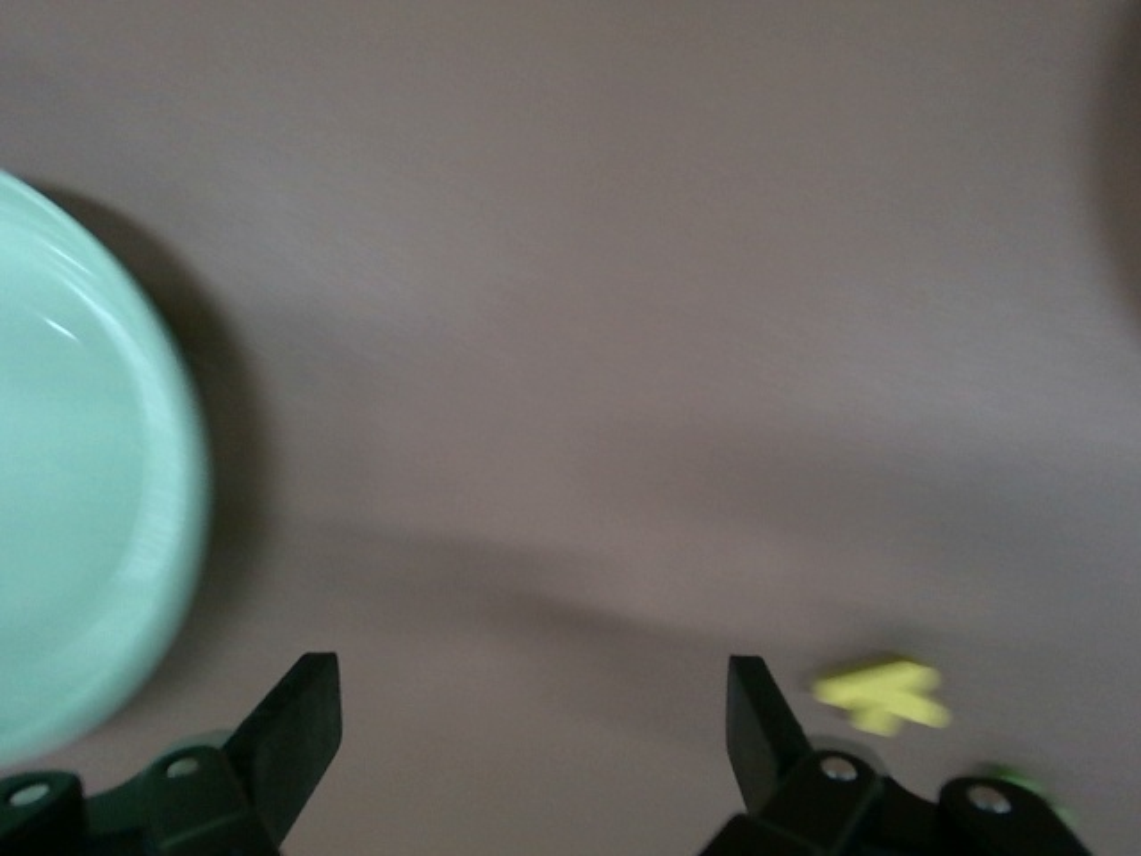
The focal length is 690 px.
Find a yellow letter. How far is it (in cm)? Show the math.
Position in the image: (881, 694)
Endpoints: (873, 660), (886, 737)
Size in pixels = √((886 − 873)² + (737 − 660)²) = 78 px
Physical size ≈ 2.5 cm
Depth = focal length × physical size ÷ size in pixels = 690 × 2.5 ÷ 78 = 22.1 cm
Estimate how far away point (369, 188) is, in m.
0.225
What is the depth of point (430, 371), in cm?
23.0
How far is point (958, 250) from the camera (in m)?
0.217
